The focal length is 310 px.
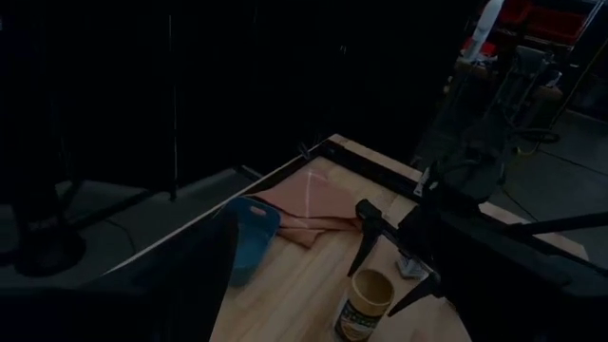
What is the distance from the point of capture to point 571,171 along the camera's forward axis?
3497 mm

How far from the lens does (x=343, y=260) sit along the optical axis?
58.1 cm

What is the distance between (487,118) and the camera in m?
0.46

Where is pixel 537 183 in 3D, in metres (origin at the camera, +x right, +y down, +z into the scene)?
(2.294, 0.100, 3.019)

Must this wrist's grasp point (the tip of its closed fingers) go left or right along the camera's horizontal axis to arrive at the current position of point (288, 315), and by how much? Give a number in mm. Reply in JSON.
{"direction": "left", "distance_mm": 37}

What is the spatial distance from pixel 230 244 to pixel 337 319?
401 mm

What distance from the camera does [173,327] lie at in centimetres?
6.5

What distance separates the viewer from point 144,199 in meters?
1.78

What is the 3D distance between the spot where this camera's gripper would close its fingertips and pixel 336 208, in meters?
0.55

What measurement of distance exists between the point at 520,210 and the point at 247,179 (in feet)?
7.29

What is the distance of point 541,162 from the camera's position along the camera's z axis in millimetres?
3507

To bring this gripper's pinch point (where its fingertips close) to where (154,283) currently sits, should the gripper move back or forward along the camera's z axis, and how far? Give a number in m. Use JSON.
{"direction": "back", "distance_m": 0.051}

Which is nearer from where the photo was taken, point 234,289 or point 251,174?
point 234,289

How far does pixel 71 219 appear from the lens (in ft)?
5.04

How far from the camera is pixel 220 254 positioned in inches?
3.51

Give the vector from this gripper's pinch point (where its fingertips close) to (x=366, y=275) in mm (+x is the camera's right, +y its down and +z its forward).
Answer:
(71, 118, 305)

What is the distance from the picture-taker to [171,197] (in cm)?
184.5

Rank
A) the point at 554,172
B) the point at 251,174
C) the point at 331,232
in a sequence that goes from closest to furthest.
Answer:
the point at 331,232 < the point at 251,174 < the point at 554,172

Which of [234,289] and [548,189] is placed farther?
[548,189]

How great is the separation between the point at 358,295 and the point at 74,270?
1467mm

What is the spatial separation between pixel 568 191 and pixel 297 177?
3474mm

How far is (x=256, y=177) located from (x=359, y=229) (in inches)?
64.02

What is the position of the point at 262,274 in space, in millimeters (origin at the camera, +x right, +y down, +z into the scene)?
(-73, 169, 518)

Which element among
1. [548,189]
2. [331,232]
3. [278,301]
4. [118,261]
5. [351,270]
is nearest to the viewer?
[351,270]

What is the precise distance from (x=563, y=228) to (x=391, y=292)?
553 mm

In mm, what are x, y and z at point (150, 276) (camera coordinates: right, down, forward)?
(-31, 20, 61)

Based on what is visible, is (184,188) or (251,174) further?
(251,174)
